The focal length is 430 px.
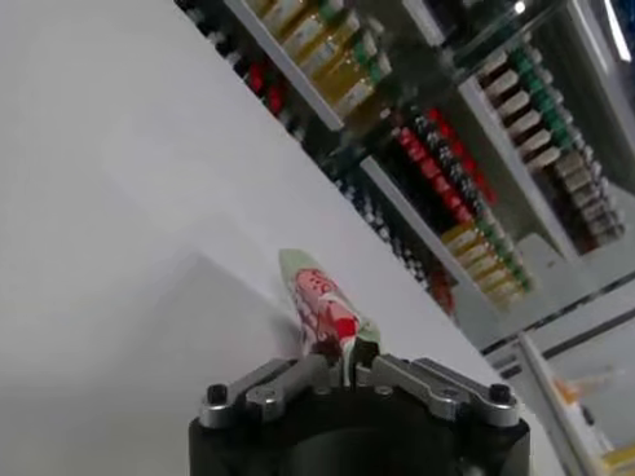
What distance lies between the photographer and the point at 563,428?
3.934 ft

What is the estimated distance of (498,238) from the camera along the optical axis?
1486mm

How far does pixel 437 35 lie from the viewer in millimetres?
1149

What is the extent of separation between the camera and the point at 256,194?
1.260 feet

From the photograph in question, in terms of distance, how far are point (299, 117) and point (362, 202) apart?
0.364m

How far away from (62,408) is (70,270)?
62 mm

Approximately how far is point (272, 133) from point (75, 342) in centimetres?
36.7

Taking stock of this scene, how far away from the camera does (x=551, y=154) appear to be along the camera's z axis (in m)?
1.361

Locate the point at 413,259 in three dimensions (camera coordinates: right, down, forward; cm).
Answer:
(37.5, 8.4, 167.5)

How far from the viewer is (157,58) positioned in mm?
368

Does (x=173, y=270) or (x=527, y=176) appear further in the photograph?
(x=527, y=176)

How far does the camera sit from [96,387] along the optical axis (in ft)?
0.562

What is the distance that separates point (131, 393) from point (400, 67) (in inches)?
49.98

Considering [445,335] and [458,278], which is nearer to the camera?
[445,335]

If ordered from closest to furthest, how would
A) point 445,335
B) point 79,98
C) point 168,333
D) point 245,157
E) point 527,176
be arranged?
point 168,333, point 79,98, point 245,157, point 445,335, point 527,176

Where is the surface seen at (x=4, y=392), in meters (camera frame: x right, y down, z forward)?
(-0.108, 0.053, 0.145)

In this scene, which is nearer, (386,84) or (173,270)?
(173,270)

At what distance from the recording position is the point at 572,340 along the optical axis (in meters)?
2.565

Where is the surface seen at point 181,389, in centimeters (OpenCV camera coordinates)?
(-6.6, 7.3, 20.4)

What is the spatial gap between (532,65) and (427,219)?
0.551 m

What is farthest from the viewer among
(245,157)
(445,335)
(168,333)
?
(445,335)

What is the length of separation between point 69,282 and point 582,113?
178.0 centimetres

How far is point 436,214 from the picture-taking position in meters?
1.461
